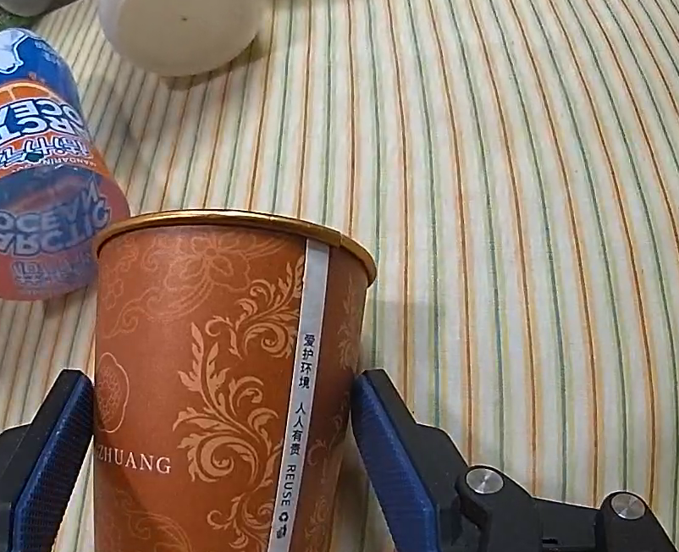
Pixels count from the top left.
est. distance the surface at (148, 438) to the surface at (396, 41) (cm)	18.1
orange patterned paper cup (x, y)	(223, 419)
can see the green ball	N
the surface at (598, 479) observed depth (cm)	12.4
